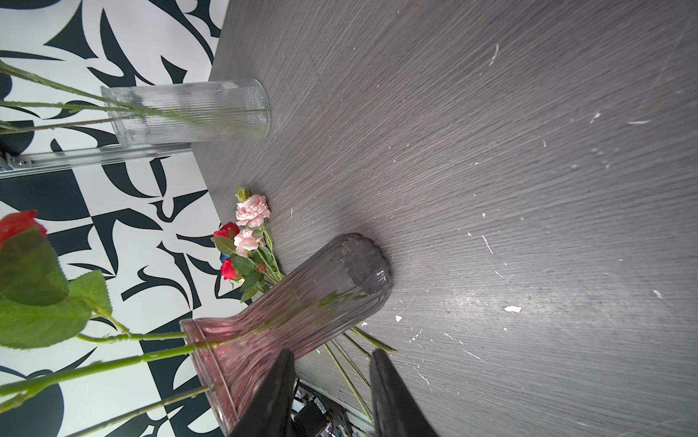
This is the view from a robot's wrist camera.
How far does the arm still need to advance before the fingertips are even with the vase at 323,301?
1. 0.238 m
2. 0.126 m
2. 0.126 m
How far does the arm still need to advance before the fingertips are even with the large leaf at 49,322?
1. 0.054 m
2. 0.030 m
1. 0.054 m
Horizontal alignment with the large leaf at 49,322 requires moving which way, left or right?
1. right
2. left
2. left
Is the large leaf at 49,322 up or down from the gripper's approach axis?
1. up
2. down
2. down
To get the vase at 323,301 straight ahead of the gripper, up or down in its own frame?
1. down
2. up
1. down
